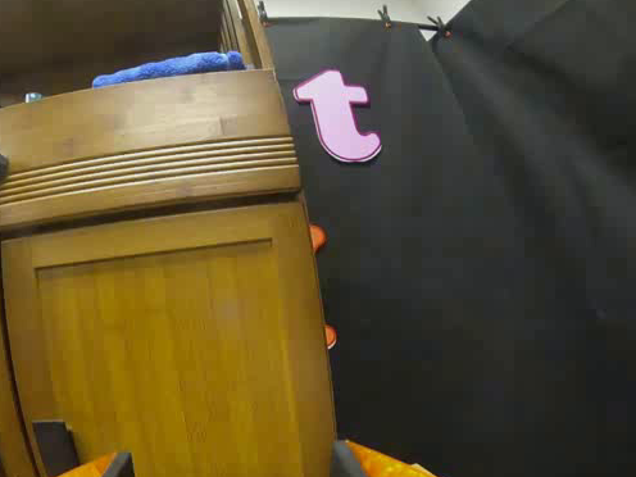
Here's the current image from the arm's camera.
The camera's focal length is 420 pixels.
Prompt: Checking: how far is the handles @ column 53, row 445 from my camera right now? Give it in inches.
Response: 9.6 in.

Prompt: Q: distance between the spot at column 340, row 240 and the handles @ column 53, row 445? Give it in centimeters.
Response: 82.1 cm.

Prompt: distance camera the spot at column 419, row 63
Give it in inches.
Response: 47.4 in.

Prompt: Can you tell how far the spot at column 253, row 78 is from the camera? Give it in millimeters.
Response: 397 mm.

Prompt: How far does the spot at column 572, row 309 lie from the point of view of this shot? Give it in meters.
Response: 0.846 m.

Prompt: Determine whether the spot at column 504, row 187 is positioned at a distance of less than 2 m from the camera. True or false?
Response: True.

